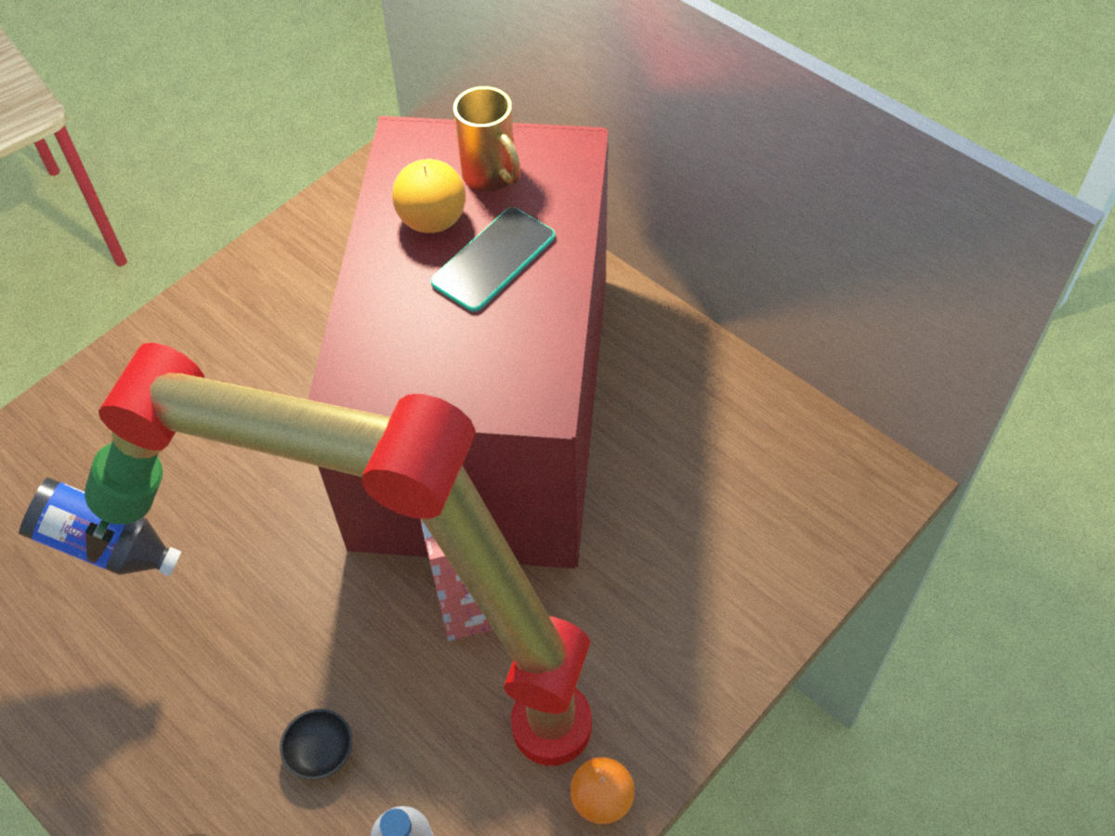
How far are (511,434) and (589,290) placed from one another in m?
0.210

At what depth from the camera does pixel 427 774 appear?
1403 mm

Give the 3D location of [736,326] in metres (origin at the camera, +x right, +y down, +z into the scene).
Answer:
(0.245, -0.125, 1.721)

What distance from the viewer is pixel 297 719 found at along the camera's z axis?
1417mm

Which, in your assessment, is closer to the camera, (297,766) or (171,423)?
(171,423)

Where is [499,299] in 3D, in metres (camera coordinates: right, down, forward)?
(-0.065, -0.133, 1.405)

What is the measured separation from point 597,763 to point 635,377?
0.557 m

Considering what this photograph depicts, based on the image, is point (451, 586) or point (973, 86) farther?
point (973, 86)

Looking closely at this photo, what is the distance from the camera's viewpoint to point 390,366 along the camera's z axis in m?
1.357

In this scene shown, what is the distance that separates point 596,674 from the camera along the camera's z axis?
1.464 metres

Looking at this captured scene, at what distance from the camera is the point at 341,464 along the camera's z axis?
102.4 cm

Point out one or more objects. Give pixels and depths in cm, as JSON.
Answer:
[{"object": "phone", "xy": [492, 259], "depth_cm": 142.8}, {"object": "bowl", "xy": [316, 744], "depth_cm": 142.1}]

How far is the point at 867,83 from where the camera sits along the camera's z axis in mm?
3282

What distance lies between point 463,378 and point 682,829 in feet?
3.962

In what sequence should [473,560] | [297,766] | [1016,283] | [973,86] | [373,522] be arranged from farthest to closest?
[973,86] → [373,522] → [297,766] → [1016,283] → [473,560]

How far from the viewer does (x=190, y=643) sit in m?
1.498

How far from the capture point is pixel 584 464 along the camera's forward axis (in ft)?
5.061

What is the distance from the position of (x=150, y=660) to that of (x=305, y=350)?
0.476 m
